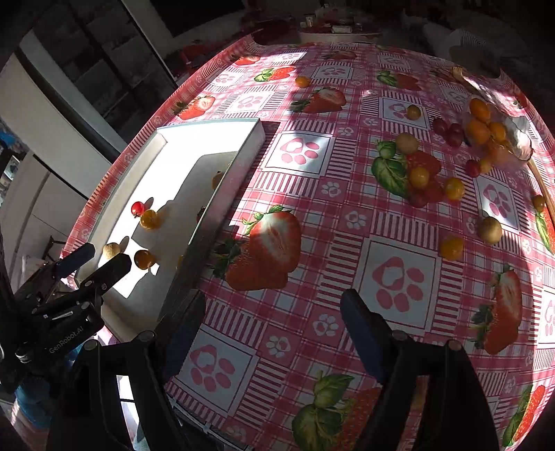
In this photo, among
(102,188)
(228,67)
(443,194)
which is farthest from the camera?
(228,67)

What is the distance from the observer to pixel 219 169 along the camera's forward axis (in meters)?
0.250

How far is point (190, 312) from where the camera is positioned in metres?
0.090

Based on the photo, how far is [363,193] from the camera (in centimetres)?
18.8

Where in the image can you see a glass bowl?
(520, 138)

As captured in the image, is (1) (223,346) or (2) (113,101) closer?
(1) (223,346)

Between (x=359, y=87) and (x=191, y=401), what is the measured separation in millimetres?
471

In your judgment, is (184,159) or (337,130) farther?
(184,159)

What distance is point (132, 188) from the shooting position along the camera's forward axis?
292 millimetres

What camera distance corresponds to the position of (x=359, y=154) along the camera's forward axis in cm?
20.8

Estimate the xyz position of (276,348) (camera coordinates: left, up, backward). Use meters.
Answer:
(-0.004, -0.088, -0.153)

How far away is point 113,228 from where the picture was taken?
27.1 cm

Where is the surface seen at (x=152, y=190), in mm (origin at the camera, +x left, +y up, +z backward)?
(176, 69, -275)

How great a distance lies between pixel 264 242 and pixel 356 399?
158 millimetres

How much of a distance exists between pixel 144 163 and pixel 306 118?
26.9 cm

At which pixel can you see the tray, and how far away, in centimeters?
[248,145], 21.9 centimeters

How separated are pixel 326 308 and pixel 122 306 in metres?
0.233

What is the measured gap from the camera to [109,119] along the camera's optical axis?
1151 millimetres

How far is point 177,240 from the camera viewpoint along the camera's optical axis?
221mm
